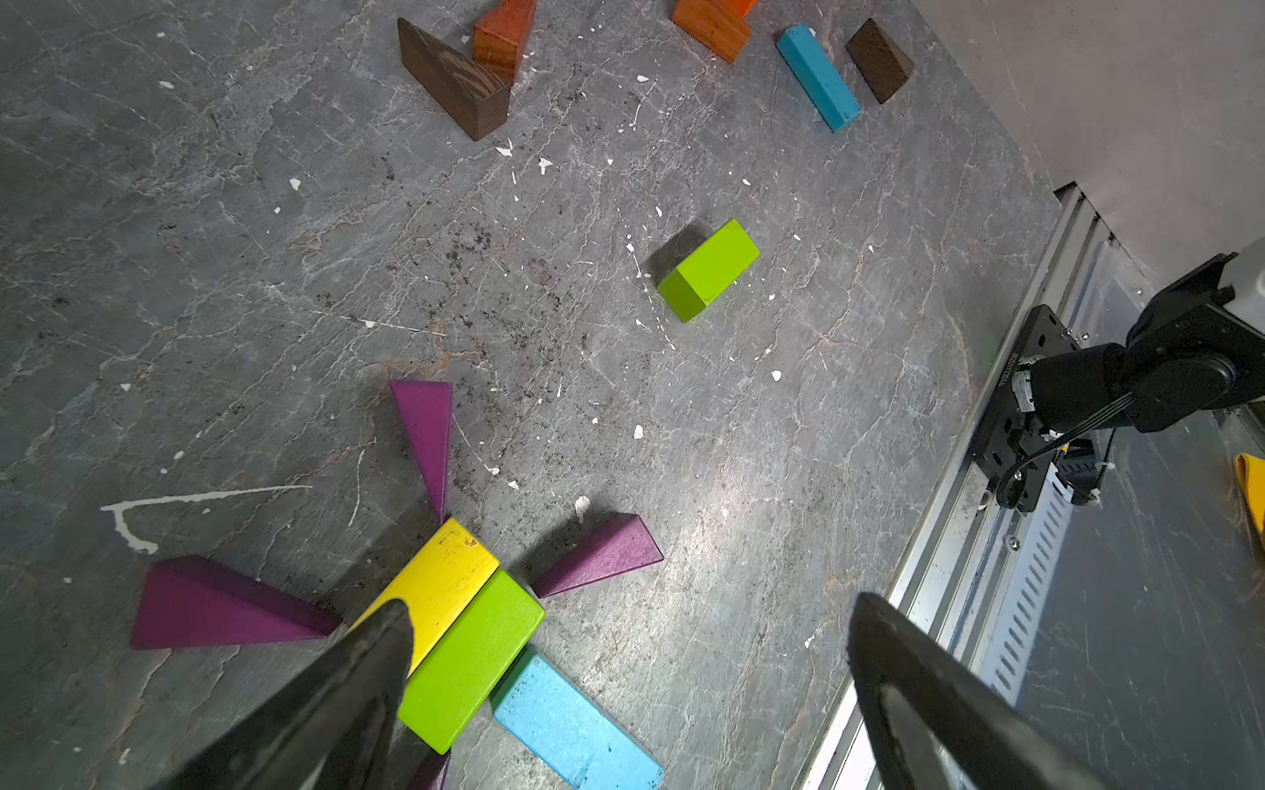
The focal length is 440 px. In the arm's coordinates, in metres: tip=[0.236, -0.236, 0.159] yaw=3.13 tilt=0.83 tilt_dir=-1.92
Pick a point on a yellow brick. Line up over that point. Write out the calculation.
Yellow brick: at (445, 578)
Spot straight below the gripper: (535, 566)
Gap right in the picture ≈ -0.042 m
Gap up in the picture ≈ 0.000 m
Picture right, in the arm's axes = (cos(yaw), sin(yaw)) = (cos(3.13), sin(3.13)) = (-1.000, 0.012)
Picture up, in the arm's axes = (-sin(yaw), cos(yaw)) = (-0.012, -1.000)
Move = gap right × picture right + gap up × picture up = -0.042 × (-1.000, 0.012) + 0.000 × (-0.012, -1.000) = (0.042, -0.001) m
New position = tip + move = (0.236, -0.236) + (0.042, -0.001) = (0.278, -0.237) m
Distance to move = √(0.042² + (-0.001)²) = 0.042 m
Lined up before moving (within 0.02 m)? 0.042 ≥ 0.02, so no
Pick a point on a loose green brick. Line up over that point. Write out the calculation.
Loose green brick: at (707, 270)
Spot straight below the gripper: (535, 566)
Gap right in the picture ≈ 0.089 m
Gap up in the picture ≈ 0.157 m
Picture right, in the arm's axes = (cos(yaw), sin(yaw)) = (cos(3.13), sin(3.13)) = (-1.000, 0.012)
Picture up, in the arm's axes = (-sin(yaw), cos(yaw)) = (-0.012, -1.000)
Move = gap right × picture right + gap up × picture up = 0.089 × (-1.000, 0.012) + 0.157 × (-0.012, -1.000) = (-0.091, -0.156) m
New position = tip + move = (0.236, -0.236) + (-0.091, -0.156) = (0.145, -0.392) m
Distance to move = √((-0.091)² + (-0.156)²) = 0.181 m
Lined up before moving (within 0.02 m)? 0.181 ≥ 0.02, so no
